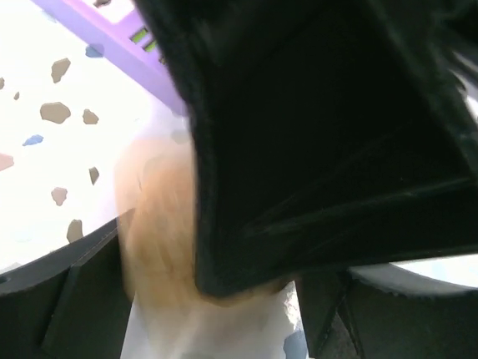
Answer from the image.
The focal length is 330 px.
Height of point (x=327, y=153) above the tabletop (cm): 12.6
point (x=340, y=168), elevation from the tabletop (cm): 12.4
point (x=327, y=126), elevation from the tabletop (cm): 13.2
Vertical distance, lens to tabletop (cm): 17.8
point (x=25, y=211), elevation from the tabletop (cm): 0.0
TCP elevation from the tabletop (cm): 3.0
